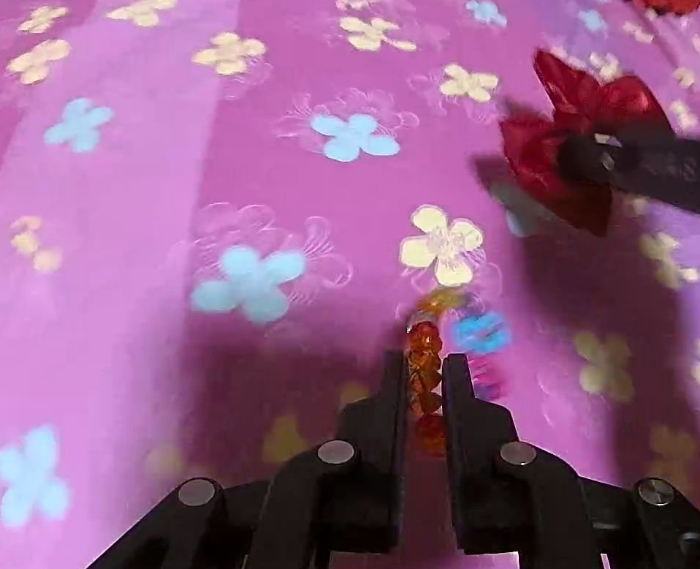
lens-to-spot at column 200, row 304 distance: 6.6 inches
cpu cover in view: no
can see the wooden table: no
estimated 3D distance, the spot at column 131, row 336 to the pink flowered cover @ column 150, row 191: 2.6 inches
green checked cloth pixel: green checked cloth not found
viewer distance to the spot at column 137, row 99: 8.1 inches
